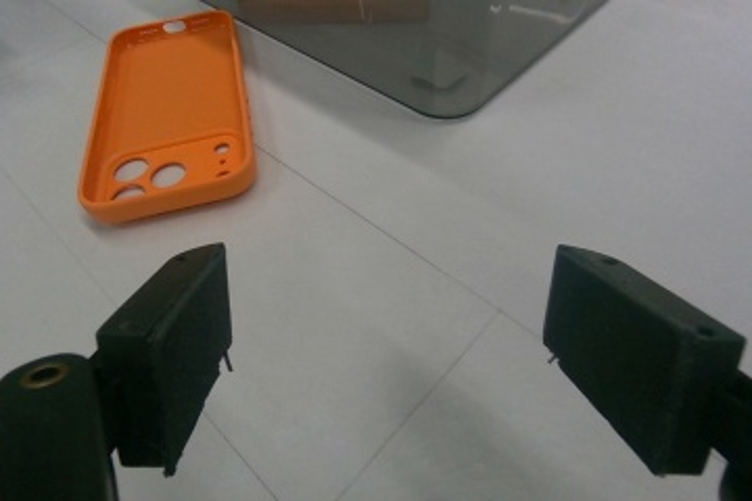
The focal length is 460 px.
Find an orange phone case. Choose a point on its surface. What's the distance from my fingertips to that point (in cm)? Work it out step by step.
Where the fingertips would meet: pixel (381, 276), depth ≈ 11.2 cm
Orange phone case: pixel (170, 151), depth ≈ 21.7 cm
Ahead = object depth - fingertip depth = 21.7 - 11.2 = 10.5 cm
Right of the fingertips ≈ -9.3 cm
Down from the fingertips ≈ -5.4 cm
Straight-line distance = sqrt(ahead^2 + right^2 + down^2) = sqrt(10.5^2 + (-9.3)^2 + (-5.4)^2) = 15.0 cm
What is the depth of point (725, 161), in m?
0.187
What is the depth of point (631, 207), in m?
0.179
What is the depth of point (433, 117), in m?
0.217
